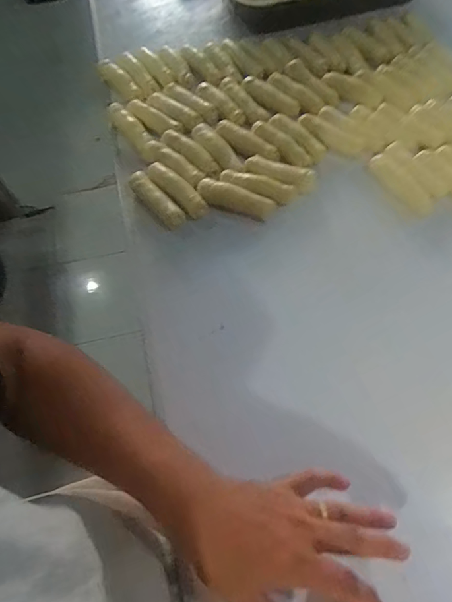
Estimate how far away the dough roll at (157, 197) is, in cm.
57.5
